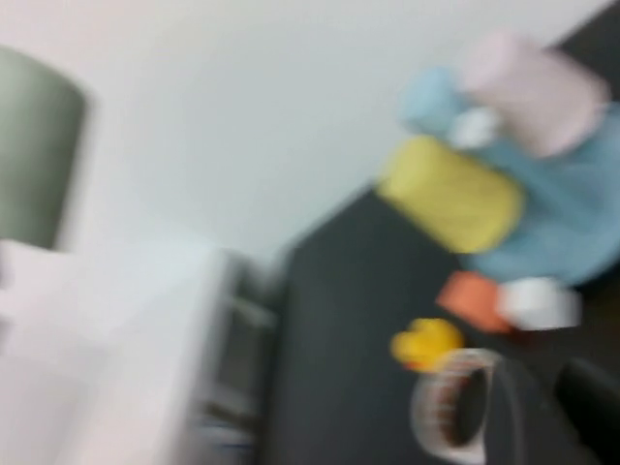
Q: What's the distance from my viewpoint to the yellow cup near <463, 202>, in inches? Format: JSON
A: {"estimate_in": 14.3}
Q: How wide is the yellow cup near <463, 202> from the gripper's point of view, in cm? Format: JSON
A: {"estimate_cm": 5.5}
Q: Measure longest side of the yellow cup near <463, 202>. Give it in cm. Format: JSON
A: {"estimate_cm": 8.6}
